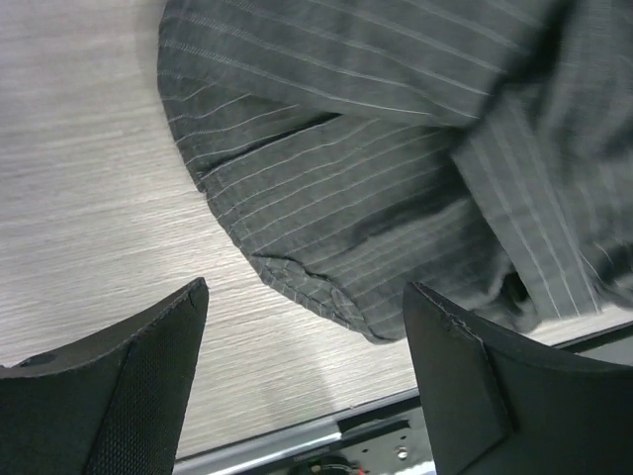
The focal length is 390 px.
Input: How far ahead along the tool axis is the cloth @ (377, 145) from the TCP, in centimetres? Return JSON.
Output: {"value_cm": 9.4}
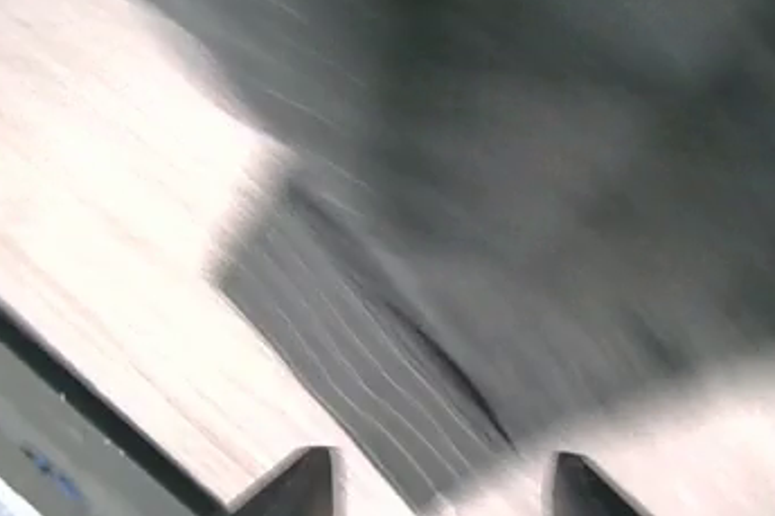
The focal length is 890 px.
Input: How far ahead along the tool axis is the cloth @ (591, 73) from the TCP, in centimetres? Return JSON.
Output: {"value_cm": 8.2}
